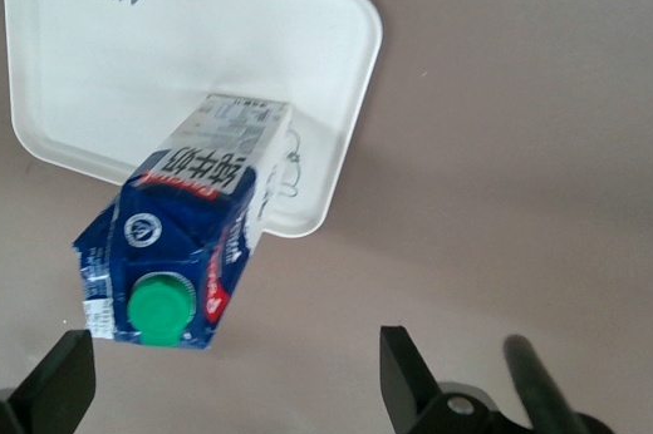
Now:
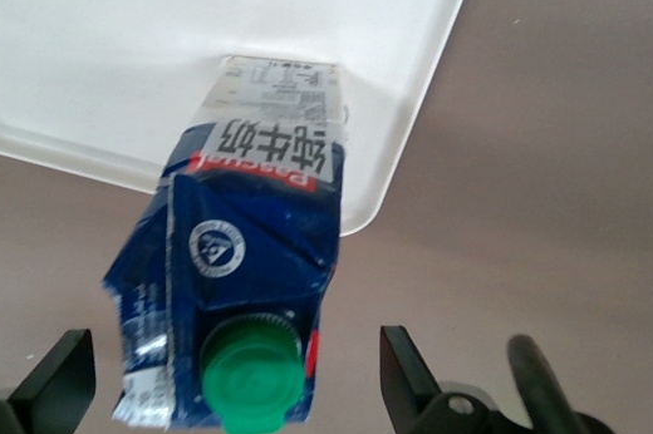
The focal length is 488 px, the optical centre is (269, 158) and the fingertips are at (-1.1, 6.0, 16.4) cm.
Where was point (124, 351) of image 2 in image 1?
[83, 286]
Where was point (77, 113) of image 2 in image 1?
[99, 132]
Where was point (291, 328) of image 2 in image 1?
[188, 283]
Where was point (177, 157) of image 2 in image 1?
[137, 172]
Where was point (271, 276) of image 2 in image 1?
[172, 249]
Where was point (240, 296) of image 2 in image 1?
[155, 260]
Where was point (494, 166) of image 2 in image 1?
[417, 187]
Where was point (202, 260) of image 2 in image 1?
[133, 236]
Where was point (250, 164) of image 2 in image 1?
[177, 180]
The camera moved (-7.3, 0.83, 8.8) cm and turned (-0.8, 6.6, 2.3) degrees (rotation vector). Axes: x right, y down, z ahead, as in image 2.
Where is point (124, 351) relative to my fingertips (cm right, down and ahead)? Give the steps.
Same point in image 1: (83, 286)
Lens distortion: small
Corrected for the turn = (83, 286) rotated by (0.8, -6.6, -2.3) degrees = (22, 294)
Shift in x = 22 - 124 = -102 px
Pixels from centre = 22 - 269 = -247 px
Depth = (focal length × move right - pixels from centre × move ahead) / shift = (488 × (-7.3) - (-247) × 8.8) / (-102) = (-3562.4 - (-2173.6)) / (-102) = -1388.8 / (-102) = 13.6 cm
Right of the camera = (x - centre x) × depth / focal length = (124 - 269) × 13.6 / 488 = -4.0 cm
Down from the camera = (y - centre y) × depth / focal length = (351 - 158) × 13.6 / 488 = 5.4 cm
From the fingertips = (right, down, depth) - fingertips = (-4.0, 5.4, 13.6) - (-1.1, 6.0, 16.4) = (-2.9, -0.6, -2.8) cm
Would the fingertips close on that exact spot? maybe
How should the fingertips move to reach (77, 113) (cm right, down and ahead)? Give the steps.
Same point in image 1: (99, 132)
Lens distortion: small
Corrected for the turn = (99, 132) rotated by (0.8, -6.6, -2.3) degrees = (32, 132)
Shift in x = 32 - 77 = -45 px
Pixels from centre = 32 - 269 = -237 px
Depth = (focal length × move right - pixels from centre × move ahead) / shift = (488 × (-7.3) - (-237) × 8.8) / (-45) = (-3562.4 - (-2085.6)) / (-45) = -1476.8 / (-45) = 32.8 cm
Right of the camera ≈ -13.0 cm
Down from the camera ≈ -3.1 cm
From the fingertips = (right, down, depth) - fingertips = (-13.0, -3.1, 32.8) - (-1.1, 6.0, 16.4) = (-11.9, -9.1, 16.4) cm
Would the fingertips close on that exact spot? no
